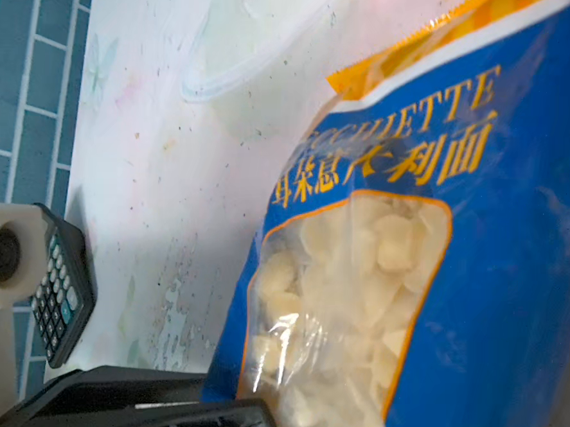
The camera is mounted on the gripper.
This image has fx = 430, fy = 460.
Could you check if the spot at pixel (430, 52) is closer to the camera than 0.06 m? Nope
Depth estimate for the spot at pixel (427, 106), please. 13.0 cm
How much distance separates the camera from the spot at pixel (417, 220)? 11.0 cm
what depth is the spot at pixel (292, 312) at 15.7 cm
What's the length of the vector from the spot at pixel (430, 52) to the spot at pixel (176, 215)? 30.8 cm
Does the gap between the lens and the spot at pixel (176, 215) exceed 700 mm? Nope
